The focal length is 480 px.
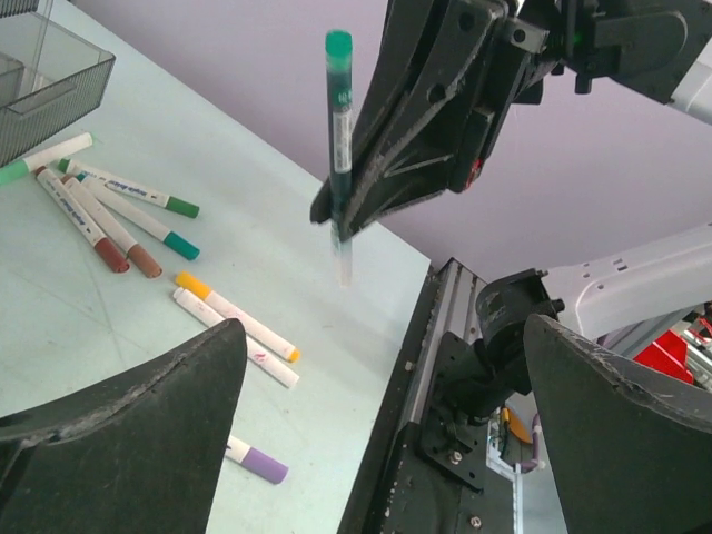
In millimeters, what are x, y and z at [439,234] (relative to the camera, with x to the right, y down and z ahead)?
(135, -52, 757)

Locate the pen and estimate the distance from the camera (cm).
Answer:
(339,100), 18.3 cm

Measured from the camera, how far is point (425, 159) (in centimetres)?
24.7

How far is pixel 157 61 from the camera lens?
76.5 cm

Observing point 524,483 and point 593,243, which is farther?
point 593,243

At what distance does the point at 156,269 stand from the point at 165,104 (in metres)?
0.330

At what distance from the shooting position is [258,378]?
1.266ft

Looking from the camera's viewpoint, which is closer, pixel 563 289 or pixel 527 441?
pixel 563 289

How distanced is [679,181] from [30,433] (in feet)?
2.504

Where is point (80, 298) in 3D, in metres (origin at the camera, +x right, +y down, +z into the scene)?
(-0.197, 0.023, 0.356)

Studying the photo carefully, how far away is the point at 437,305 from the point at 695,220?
0.393 metres

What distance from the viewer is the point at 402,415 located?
44.2 centimetres

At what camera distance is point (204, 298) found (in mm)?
409

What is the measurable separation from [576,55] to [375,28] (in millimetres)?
446

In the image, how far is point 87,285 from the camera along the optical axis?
368 millimetres

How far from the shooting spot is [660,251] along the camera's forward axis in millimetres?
389

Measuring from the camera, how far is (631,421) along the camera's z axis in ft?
0.264

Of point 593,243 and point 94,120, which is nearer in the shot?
point 94,120
